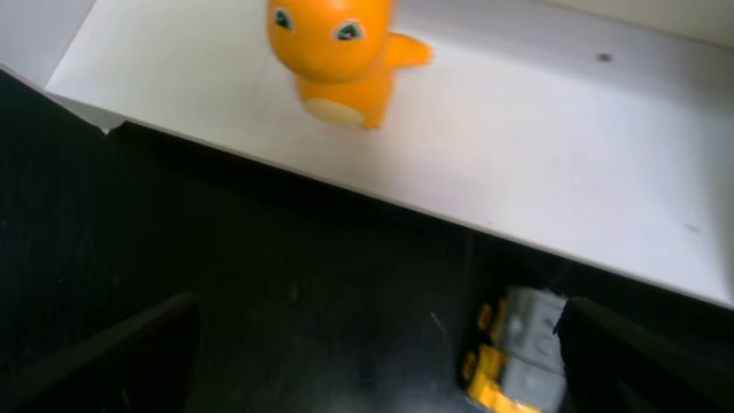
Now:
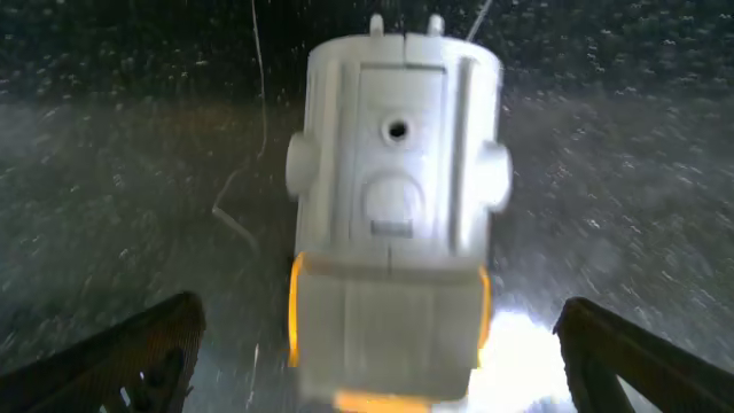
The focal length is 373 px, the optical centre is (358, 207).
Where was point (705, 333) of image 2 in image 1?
out of view
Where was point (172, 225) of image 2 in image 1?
[405, 326]
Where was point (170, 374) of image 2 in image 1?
on the gripper
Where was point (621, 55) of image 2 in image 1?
[620, 316]
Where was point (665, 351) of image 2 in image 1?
on the gripper
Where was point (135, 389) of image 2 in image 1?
on the gripper
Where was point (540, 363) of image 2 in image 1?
out of view
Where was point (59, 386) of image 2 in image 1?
on the gripper
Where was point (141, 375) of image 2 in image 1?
on the gripper
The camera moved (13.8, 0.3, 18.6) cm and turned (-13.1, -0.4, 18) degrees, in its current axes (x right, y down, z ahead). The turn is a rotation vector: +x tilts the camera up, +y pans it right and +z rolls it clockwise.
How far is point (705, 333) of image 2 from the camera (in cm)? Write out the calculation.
Same point in image 1: out of view, so can't triangulate
Depth ≈ 13.6 cm
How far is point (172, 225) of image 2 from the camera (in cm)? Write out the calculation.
Same point in image 1: (405, 326)
Lens distortion: small
Without the rotation = (405, 326) rotated by (13.1, 0.4, -18) degrees = (426, 219)
Shift in x = 426 - 172 = 254 px
Pixels from centre = 426 - 358 = 68 px
Depth = (focal length × move right - pixels from centre × move ahead) / shift = (373 × 13.8 - 68 × 18.6) / 254 = (5147.4 - 1264.8) / 254 = 3882.6 / 254 = 15.3 cm
